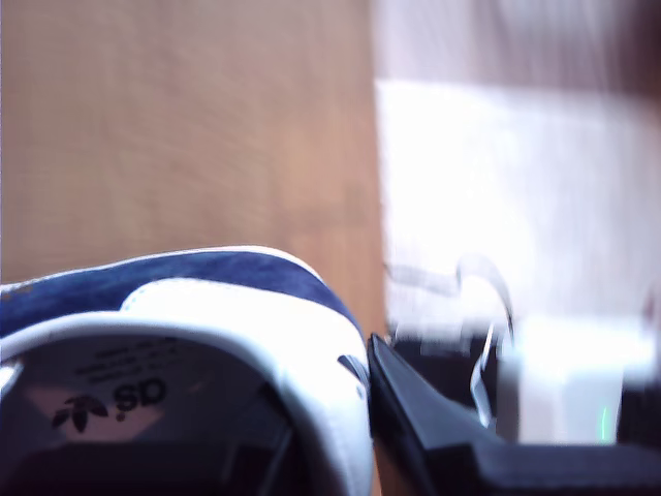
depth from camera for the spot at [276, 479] 76 millimeters
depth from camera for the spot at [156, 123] 217 millimeters
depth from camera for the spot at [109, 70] 211 millimeters
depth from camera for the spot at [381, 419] 103 millimeters
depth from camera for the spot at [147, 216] 215 millimeters
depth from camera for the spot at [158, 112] 217 millimeters
